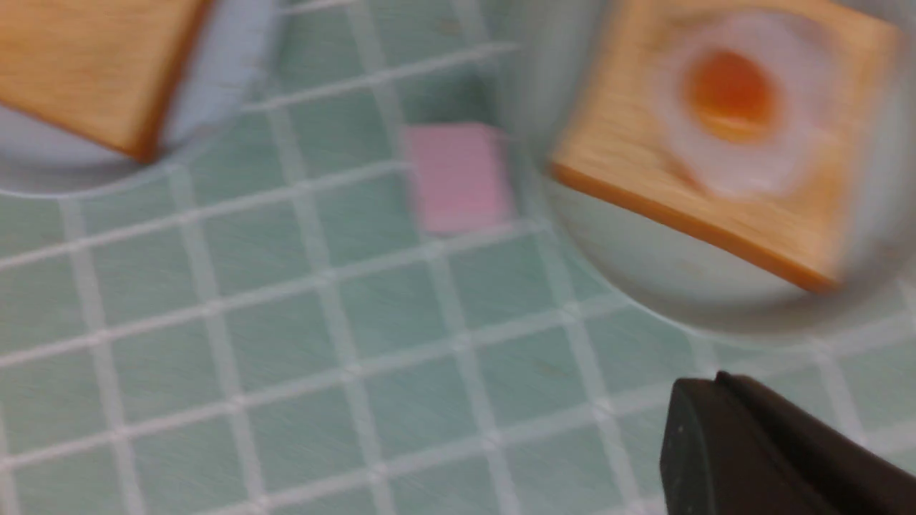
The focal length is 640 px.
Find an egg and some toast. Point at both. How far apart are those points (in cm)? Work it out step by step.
Egg: pixel (746, 77), depth ~ 24.5 cm
Toast: pixel (781, 231), depth ~ 24.8 cm
Offset in the image plane ~ 6.0 cm
Depth offset = 24.8 - 24.5 = 0.3 cm
Straight-line distance = sqrt(offset in the image plane**2 + depth offset**2) = sqrt(6.0**2 + 0.3**2) = 6.0 cm
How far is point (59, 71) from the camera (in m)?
0.267
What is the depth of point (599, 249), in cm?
27.6
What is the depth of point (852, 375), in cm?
27.1
